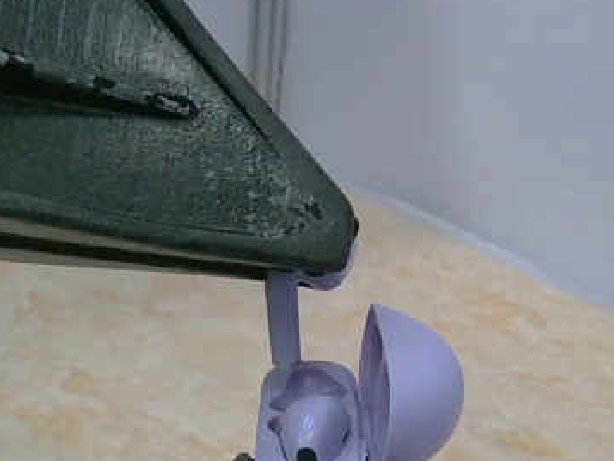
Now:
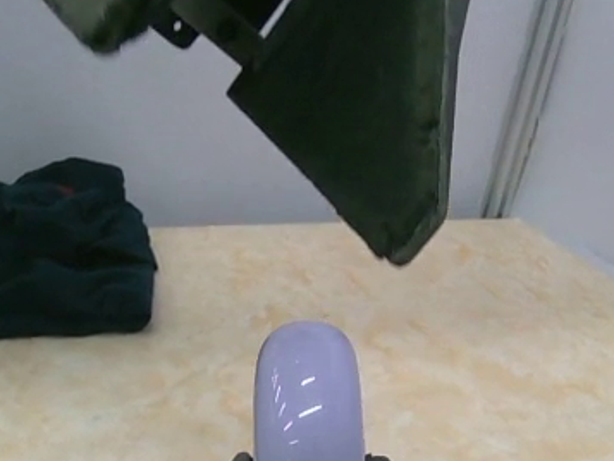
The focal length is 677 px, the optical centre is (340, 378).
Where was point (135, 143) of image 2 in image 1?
out of view
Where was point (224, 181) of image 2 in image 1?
out of view
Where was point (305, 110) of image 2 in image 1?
moved
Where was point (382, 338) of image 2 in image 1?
[161, 303]
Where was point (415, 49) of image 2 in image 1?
moved
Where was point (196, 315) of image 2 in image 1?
out of view
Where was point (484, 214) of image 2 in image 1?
hidden
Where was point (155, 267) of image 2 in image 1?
out of view
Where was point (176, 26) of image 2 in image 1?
moved
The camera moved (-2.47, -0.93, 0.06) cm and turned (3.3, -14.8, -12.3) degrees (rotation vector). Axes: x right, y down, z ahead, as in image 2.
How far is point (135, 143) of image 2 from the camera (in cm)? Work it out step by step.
In image 1: out of view, so can't triangulate
Estimated depth: about 71.9 cm
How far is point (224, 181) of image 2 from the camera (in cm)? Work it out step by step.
In image 1: out of view, so can't triangulate
Estimated depth: about 78.0 cm
